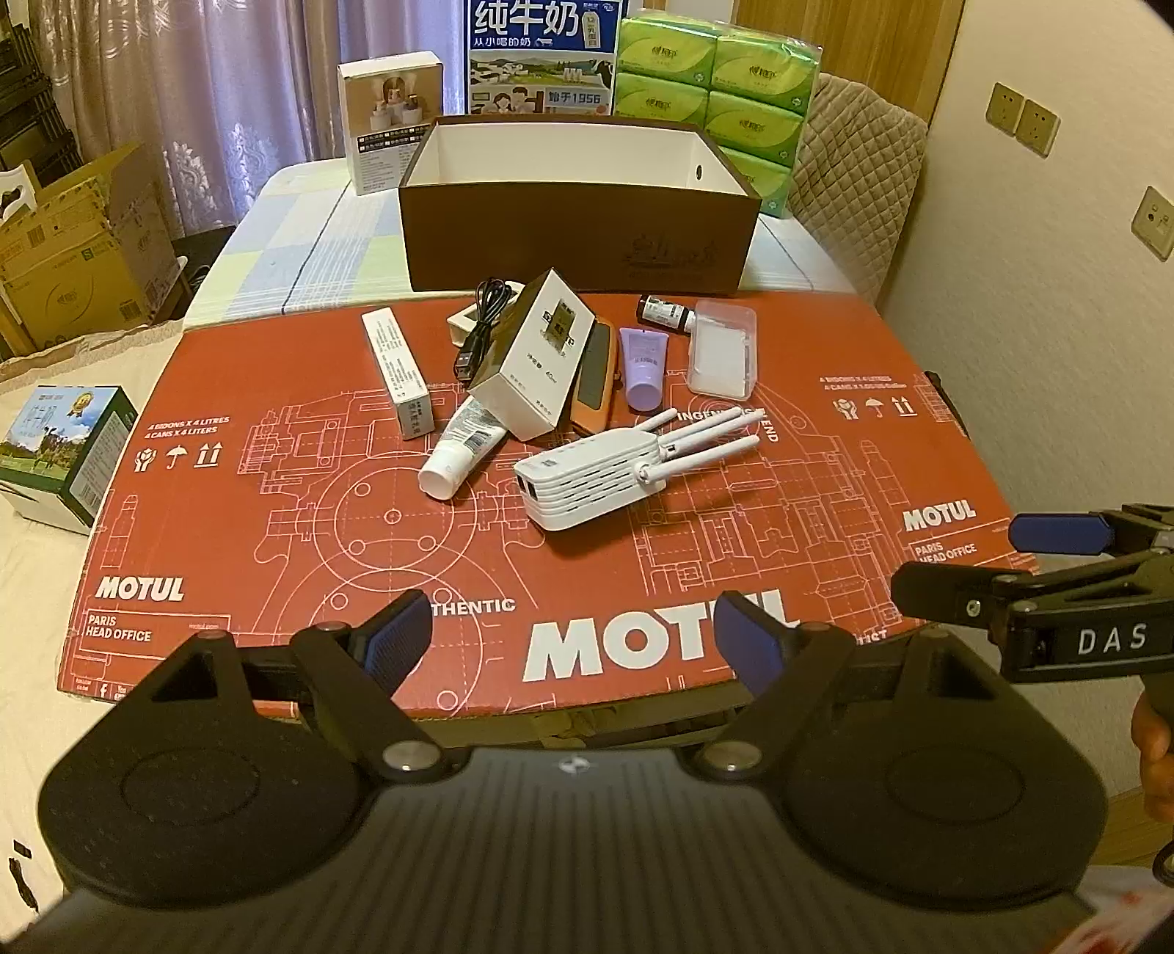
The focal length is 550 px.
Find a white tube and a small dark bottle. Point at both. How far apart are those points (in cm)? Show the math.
White tube: pixel (461, 452), depth ≈ 36.9 cm
Small dark bottle: pixel (664, 312), depth ≈ 49.6 cm
Gap across the image ≈ 21.0 cm
Depth gap = 49.6 - 36.9 = 12.7 cm
Distance = sqrt(gap across the image^2 + depth gap^2) = sqrt(21.0^2 + 12.7^2) = 24.5 cm
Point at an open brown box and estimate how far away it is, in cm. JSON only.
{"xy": [579, 197], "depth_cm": 45.5}
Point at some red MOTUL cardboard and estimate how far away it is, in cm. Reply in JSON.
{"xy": [293, 529], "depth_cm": 34.6}
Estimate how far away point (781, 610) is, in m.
0.333
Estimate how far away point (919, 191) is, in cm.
89.6
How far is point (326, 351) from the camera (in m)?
0.466
